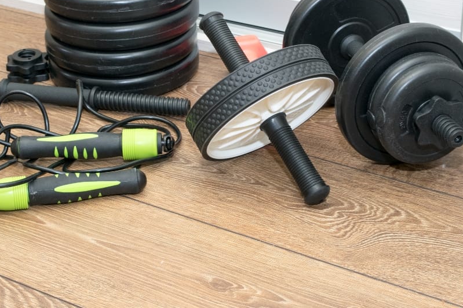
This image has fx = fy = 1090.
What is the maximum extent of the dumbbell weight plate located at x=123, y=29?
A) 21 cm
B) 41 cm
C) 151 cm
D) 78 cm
A
